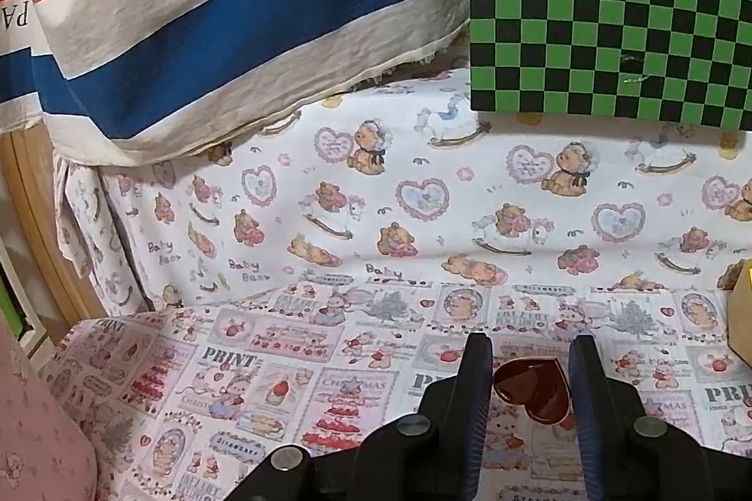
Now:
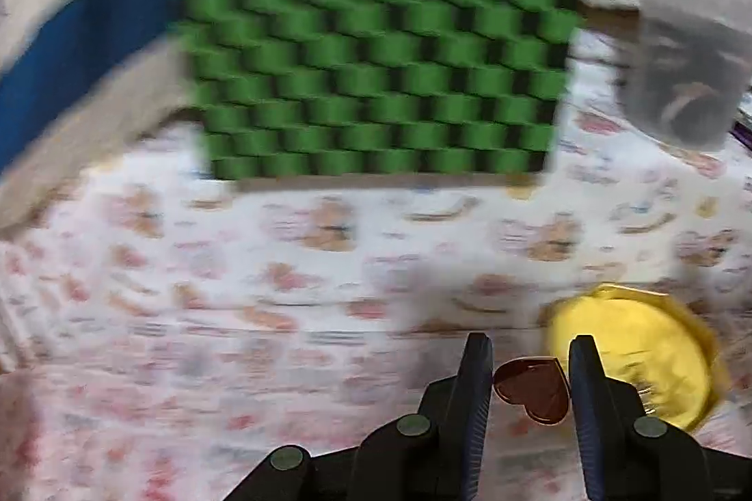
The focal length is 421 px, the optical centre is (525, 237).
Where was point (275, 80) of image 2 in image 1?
[557, 28]
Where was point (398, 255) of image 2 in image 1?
[624, 204]
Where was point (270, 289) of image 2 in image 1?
[497, 232]
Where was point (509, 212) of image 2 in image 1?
[718, 171]
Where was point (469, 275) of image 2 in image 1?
[677, 229]
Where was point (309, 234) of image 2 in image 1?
[550, 177]
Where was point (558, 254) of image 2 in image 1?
[749, 214]
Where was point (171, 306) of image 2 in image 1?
[370, 251]
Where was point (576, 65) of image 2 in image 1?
hidden
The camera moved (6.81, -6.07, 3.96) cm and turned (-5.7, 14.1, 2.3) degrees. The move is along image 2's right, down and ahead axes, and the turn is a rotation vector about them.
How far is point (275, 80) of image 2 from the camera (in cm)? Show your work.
In image 1: (557, 28)
Lens distortion: too large to triangulate
Depth by eye ≈ 14.1 cm
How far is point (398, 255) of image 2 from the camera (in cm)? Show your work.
In image 1: (624, 204)
Lens distortion: small
Corrected for the turn = (624, 204) rotated by (5.7, -14.1, -2.3) degrees = (517, 161)
Parallax in x = 517 − 398 = 119 px
Pixels from centre = 517 − 525 = -8 px
Depth = (focal length × move right − pixels from centre × move ahead) / parallax = (421 × 6.81 − (-8) × 3.96) / 119 = (2867.01 − (-31.68)) / 119 = 2898.69 / 119 = 24.4 cm
